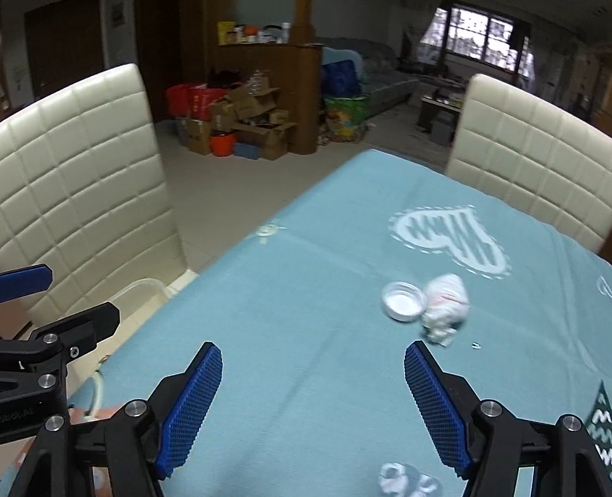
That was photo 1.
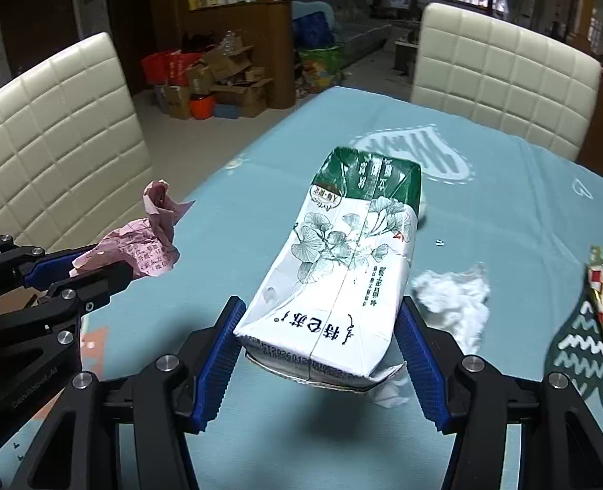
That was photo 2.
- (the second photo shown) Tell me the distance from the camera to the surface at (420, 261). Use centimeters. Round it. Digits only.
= 26
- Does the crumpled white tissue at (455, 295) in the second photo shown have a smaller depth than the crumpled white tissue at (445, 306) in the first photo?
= yes
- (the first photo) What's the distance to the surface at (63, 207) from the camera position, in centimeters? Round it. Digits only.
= 40
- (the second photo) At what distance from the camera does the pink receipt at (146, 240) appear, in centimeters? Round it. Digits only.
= 16
